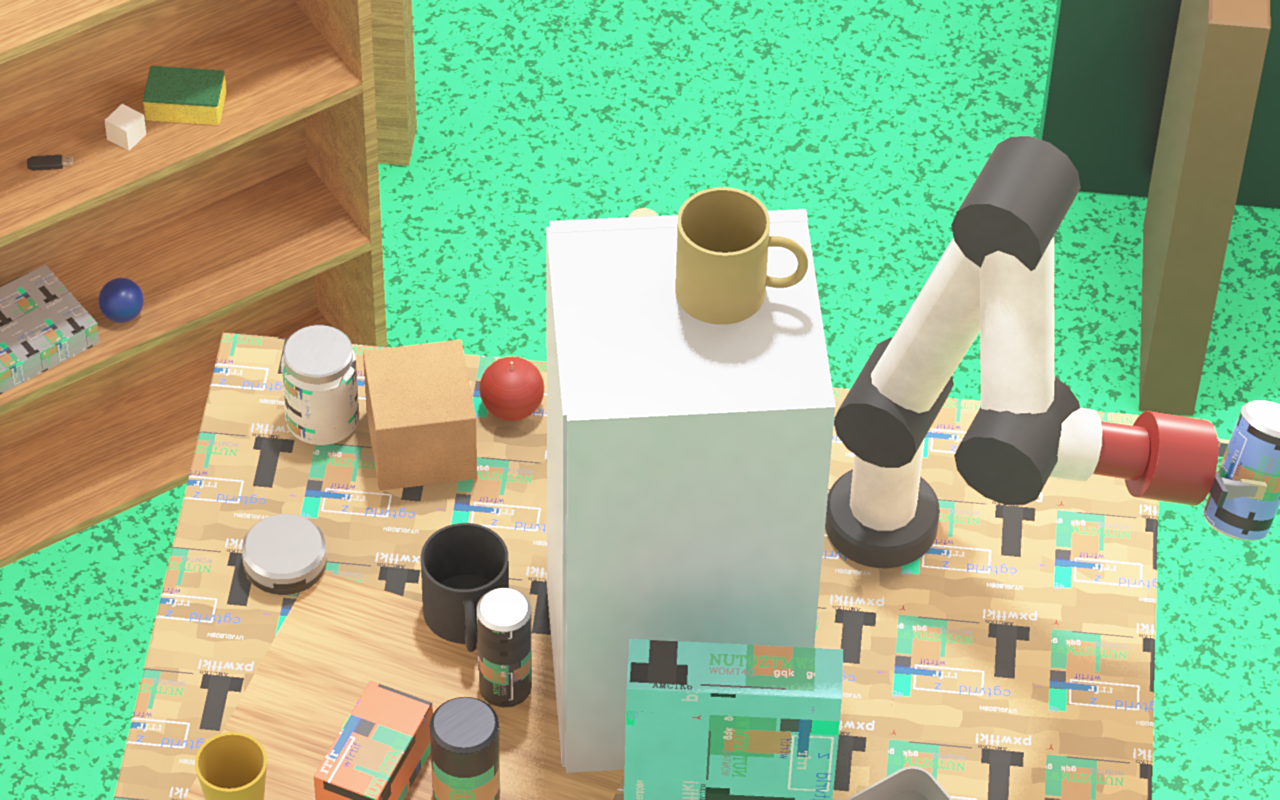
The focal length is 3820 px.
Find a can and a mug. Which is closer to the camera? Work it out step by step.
Can: at (284, 554), depth: about 387.0 cm
Mug: at (727, 256), depth: about 334.4 cm
Compare the depths: 334.4 < 387.0
Closer to the camera: mug
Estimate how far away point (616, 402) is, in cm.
335.1
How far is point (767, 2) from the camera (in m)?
5.62
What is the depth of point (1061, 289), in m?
5.26
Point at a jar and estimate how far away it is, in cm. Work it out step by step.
Position in the image: (320, 385)
Opposite edges: (315, 326), (325, 444)
Span in pixels = sqrt((325 - 315)^2 + (444 - 326)^2) = 118 px
Physical span: about 12.7 cm
Depth = focal length * physical span / span in pixels = 3820 * 12.7 / 118 = 411.1 cm
